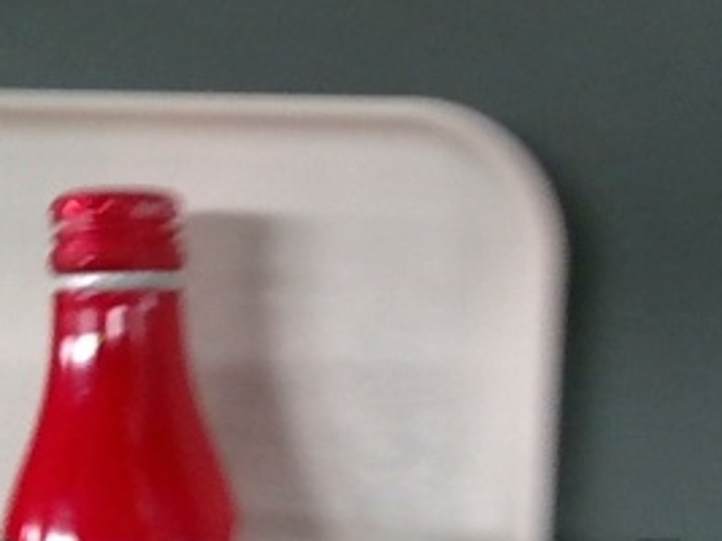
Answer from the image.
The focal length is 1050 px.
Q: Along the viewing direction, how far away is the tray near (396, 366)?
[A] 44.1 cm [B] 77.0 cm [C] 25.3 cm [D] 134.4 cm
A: [C] 25.3 cm
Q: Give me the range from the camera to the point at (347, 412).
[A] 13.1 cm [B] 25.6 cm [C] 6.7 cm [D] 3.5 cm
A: [B] 25.6 cm
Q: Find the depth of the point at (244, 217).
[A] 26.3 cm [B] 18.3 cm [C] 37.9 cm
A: [A] 26.3 cm
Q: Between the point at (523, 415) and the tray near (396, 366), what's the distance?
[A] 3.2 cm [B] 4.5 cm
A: [A] 3.2 cm
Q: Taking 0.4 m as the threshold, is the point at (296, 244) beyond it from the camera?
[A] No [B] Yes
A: [A] No
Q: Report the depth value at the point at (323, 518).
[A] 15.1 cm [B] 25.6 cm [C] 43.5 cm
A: [B] 25.6 cm
